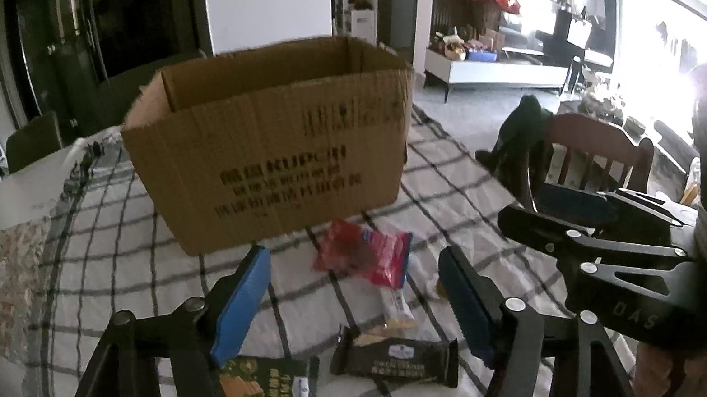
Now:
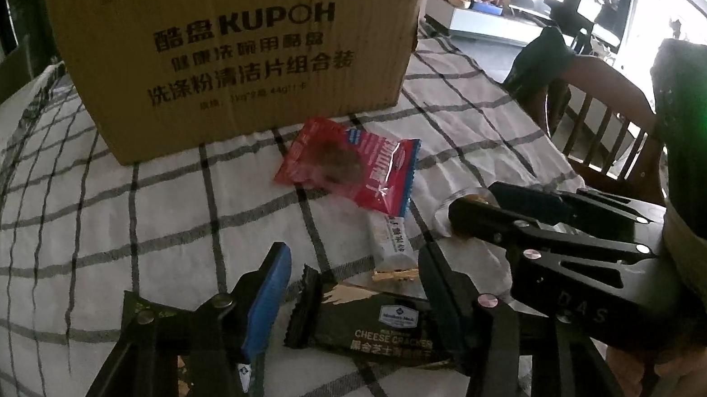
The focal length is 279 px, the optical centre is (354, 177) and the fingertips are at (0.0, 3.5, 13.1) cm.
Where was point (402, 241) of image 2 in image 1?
[402, 304]
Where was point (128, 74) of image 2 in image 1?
[200, 197]
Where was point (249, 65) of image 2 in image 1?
[289, 190]
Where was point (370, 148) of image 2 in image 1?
[378, 244]
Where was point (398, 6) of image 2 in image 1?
[390, 138]
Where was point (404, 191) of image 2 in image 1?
[402, 271]
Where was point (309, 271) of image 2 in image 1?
[343, 327]
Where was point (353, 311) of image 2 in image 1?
[372, 349]
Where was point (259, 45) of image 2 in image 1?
[295, 178]
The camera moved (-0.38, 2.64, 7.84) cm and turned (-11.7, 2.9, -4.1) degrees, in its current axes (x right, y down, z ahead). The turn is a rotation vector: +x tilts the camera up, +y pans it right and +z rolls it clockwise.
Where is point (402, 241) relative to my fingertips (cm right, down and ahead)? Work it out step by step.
Same point in image 1: (402, 304)
Lens distortion: too large to triangulate
Depth by eye ≈ 14.1 cm
Right of the camera ≈ 2.5 cm
Down from the camera ≈ 3.4 cm
Offset = (right, down, depth) - fingertips = (2.5, 3.4, 14.1) - (0.0, 3.5, 13.1) = (2.5, -0.1, 1.0) cm
Would closing now pinch that exact spot? maybe
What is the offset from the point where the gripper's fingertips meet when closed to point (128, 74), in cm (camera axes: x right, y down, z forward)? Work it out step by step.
Same point in image 1: (200, 197)
Lens distortion: too large to triangulate
Depth by eye ≈ 11.2 cm
Right of the camera ≈ -13.0 cm
Down from the camera ≈ -5.9 cm
Offset = (right, down, depth) - fingertips = (-13.0, -5.9, 11.2) - (0.0, 3.5, 13.1) = (-13.0, -9.4, -1.9) cm
Would closing now pinch that exact spot? no
